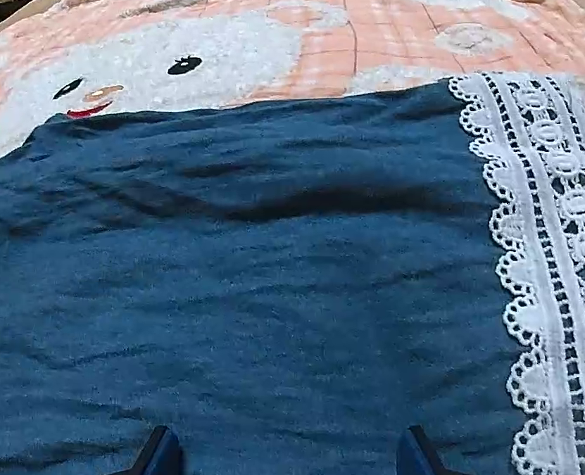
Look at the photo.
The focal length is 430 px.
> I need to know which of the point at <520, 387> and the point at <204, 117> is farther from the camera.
The point at <204, 117> is the more distant one.
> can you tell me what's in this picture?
a wrinkled dark blue cloth with white lace trim along its right side is spread over a fuzzy peach and white blanket with a cartoon face on it, and two dark gripper tips poke in at the bottom.
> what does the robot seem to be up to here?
probably handling or folding cloth
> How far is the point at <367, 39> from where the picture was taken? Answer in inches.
Roughly 12.3 in from the viewpoint.
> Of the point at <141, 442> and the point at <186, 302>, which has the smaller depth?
The point at <141, 442> is closer to the camera.
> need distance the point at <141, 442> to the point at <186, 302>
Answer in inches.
The distance is about 1.9 in.
